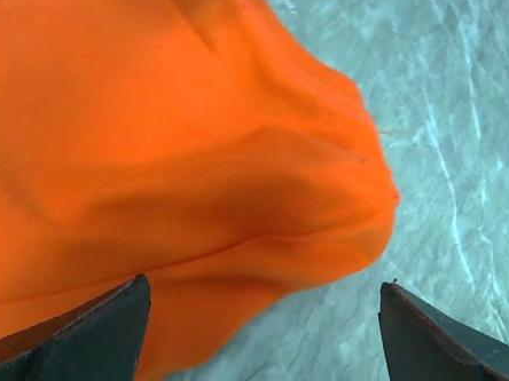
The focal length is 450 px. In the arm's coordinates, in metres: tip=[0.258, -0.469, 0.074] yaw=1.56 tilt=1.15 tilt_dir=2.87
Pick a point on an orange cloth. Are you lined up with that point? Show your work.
Orange cloth: at (125, 119)
Where the gripper would land if lowered vertically: (213, 297)
Offset right in the picture ≈ -0.041 m
Offset up in the picture ≈ 0.071 m
Picture right, in the arm's axes = (cos(yaw), sin(yaw)) = (cos(1.56), sin(1.56)) = (0.011, 1.000)
Picture up, in the arm's axes = (-sin(yaw), cos(yaw)) = (-1.000, 0.011)
Move = offset right * picture right + offset up * picture up = -0.041 * (0.011, 1.000) + 0.071 * (-1.000, 0.011) = (-0.071, -0.040) m
New position = tip + move = (0.258, -0.469) + (-0.071, -0.040) = (0.187, -0.509) m
Length of the move = sqrt((-0.071)^2 + (-0.040)^2) = 0.081 m
Lined up (within 0.02 m)? 0.081 >= 0.02, so no
